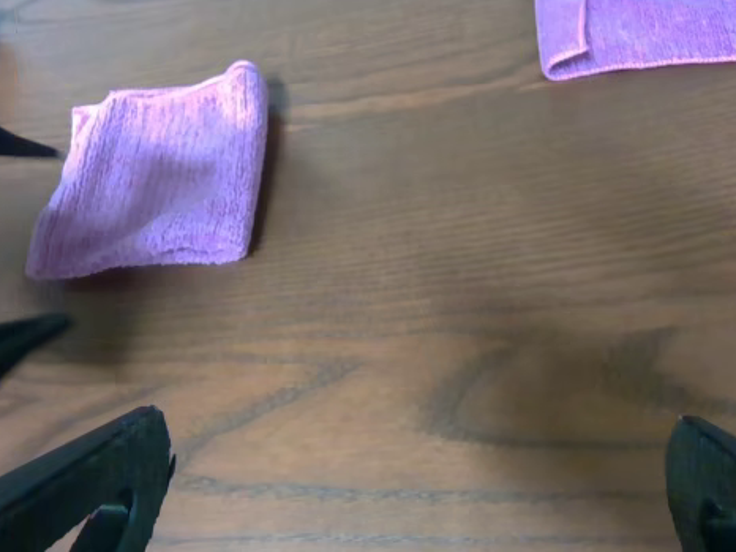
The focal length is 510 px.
[request] In the end effector's frame, what displacement reaches the purple cloth at 613,27 (centimetres)? Round it.
[reply] Right by 13 centimetres; up by 7 centimetres; forward by 31 centimetres.
